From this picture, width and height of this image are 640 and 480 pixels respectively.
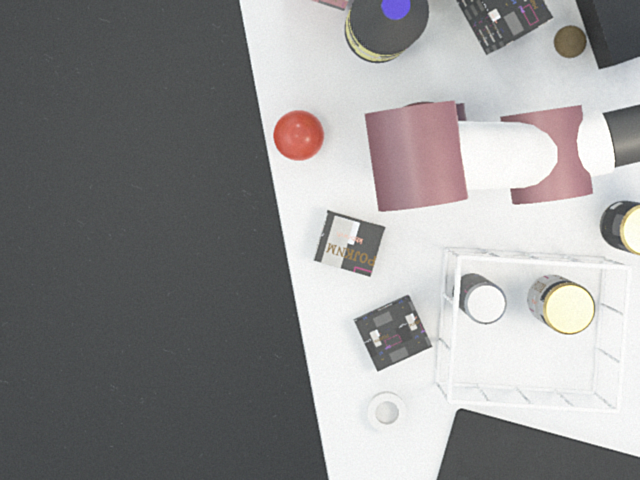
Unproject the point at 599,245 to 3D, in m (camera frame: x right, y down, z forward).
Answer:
(0.372, 0.007, 1.815)

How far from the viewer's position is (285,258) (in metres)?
2.66

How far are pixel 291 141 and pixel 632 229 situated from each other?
17.35 inches

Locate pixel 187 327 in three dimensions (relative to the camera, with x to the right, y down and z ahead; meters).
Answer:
(-0.259, 0.171, 2.666)

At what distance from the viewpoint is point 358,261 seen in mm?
1782

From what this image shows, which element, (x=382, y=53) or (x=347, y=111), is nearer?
(x=382, y=53)

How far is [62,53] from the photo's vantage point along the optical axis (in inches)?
103.36

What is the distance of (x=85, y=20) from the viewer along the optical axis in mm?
2622

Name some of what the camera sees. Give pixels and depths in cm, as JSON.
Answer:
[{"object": "ball", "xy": [298, 135], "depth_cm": 173.0}, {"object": "can", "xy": [561, 304], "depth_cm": 169.6}]

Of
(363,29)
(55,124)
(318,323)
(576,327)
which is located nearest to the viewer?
(363,29)

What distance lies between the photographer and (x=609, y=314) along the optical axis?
1.82 metres

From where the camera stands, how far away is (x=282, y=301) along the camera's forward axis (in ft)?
8.75

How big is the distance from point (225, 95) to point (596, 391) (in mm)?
1097

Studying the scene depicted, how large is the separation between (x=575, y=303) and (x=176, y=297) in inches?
44.71

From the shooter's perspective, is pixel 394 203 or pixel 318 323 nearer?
pixel 394 203

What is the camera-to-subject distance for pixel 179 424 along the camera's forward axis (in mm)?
2678

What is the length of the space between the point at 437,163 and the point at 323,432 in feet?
1.83

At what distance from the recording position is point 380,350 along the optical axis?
179.0 cm
